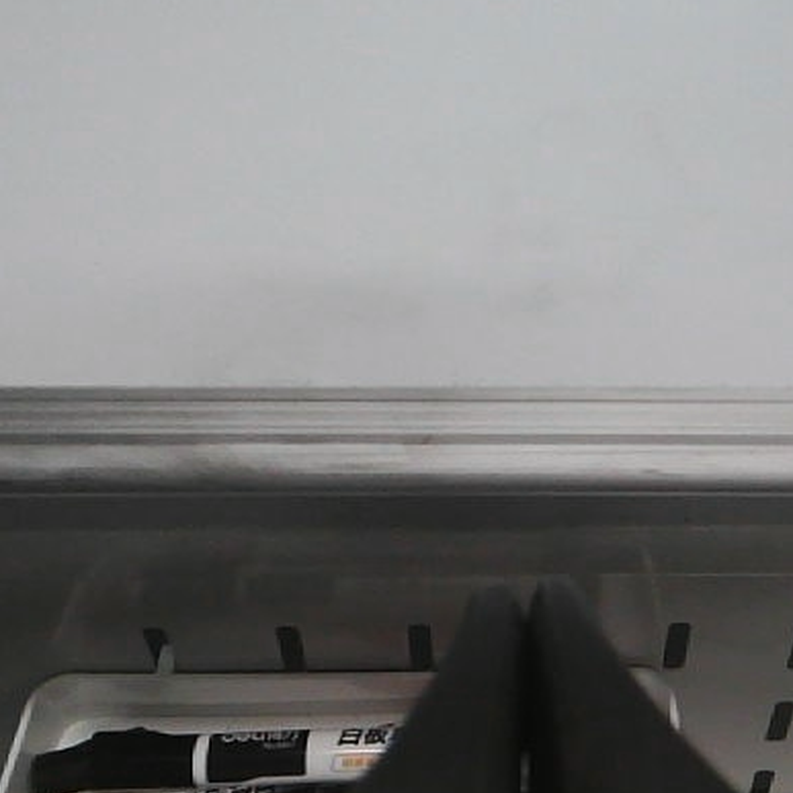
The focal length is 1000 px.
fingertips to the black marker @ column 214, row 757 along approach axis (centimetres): 14.2
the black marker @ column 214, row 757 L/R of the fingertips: left
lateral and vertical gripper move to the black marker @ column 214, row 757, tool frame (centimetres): left by 9.1; down by 13.4
